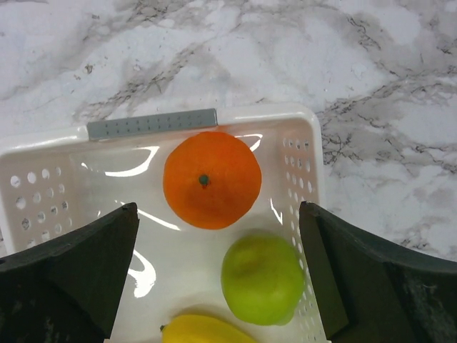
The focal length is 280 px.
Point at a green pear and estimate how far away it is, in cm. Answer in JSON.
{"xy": [263, 279], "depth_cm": 21.2}
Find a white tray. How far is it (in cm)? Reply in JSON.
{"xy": [43, 179], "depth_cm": 21.0}
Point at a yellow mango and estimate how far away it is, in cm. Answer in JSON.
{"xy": [207, 330], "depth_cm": 24.5}
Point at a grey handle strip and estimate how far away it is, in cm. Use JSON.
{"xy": [151, 123], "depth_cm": 17.2}
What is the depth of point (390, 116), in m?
0.268
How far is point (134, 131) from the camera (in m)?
0.172
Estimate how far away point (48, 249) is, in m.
0.086
